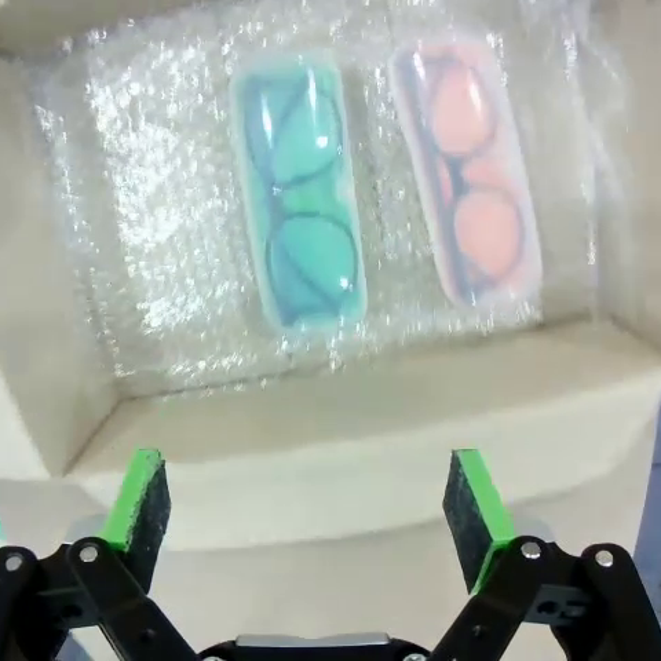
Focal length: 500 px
**Compute the depth of the mint-green case in camera coordinates. Use mm. Roughly is fine.**
~256 mm

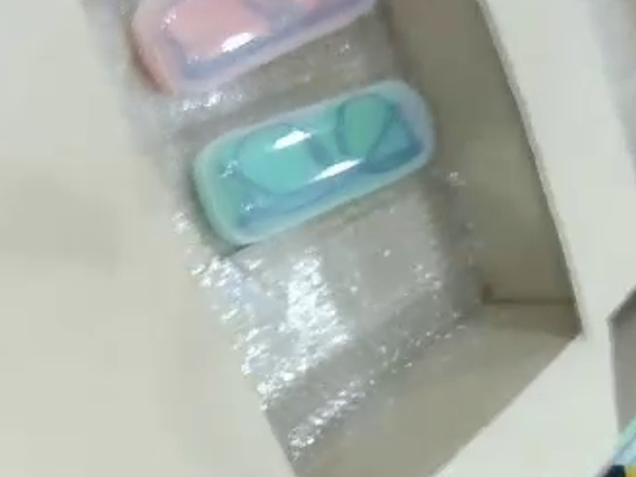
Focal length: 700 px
**Compute the depth of the green case near (314, 161) in camera coordinates. Use mm. Roughly is fine.**
~387 mm

